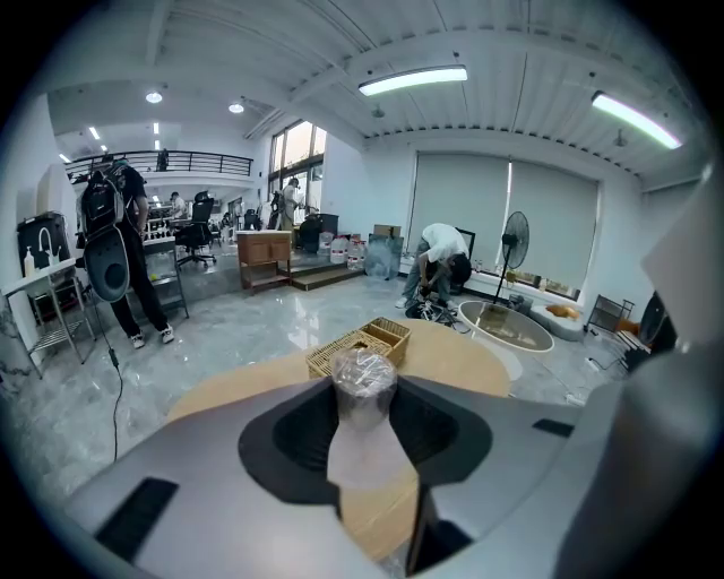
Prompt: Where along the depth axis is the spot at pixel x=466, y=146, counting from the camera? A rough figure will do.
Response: roughly 8 ft

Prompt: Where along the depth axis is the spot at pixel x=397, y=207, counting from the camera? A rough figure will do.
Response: roughly 11 ft

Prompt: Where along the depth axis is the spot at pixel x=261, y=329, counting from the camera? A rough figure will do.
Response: roughly 5 ft

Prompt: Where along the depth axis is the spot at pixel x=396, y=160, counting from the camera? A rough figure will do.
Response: roughly 10 ft

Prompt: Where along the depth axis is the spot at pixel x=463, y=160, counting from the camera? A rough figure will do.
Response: roughly 9 ft

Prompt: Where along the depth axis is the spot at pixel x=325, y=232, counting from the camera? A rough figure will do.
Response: roughly 11 ft

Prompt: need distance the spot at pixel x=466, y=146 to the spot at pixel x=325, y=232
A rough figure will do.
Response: roughly 11 ft

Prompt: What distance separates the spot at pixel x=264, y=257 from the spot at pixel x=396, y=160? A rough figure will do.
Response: roughly 11 ft

